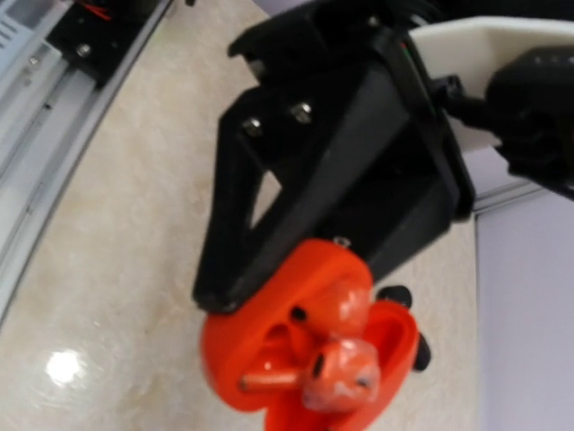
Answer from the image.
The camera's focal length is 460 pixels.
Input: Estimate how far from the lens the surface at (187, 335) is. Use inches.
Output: Approximately 15 inches.
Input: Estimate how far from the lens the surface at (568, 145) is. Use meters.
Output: Approximately 0.11 meters.
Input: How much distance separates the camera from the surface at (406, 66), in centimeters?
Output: Approximately 13 centimeters.
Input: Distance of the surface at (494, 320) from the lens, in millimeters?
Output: Approximately 797 millimeters.
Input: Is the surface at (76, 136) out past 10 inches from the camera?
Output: Yes.
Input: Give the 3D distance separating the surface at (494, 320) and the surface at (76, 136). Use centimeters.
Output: Approximately 76 centimeters.
